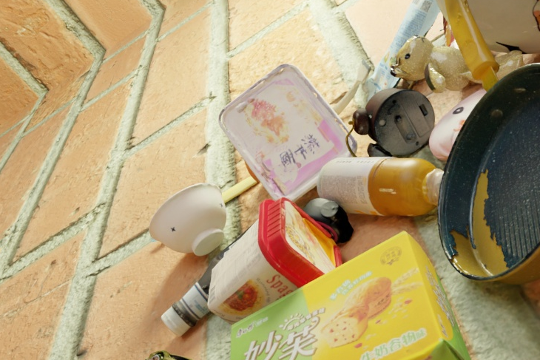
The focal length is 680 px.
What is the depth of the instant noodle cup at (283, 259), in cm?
74.4
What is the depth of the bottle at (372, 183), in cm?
77.5
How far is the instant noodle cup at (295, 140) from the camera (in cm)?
94.0
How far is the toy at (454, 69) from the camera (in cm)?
81.4
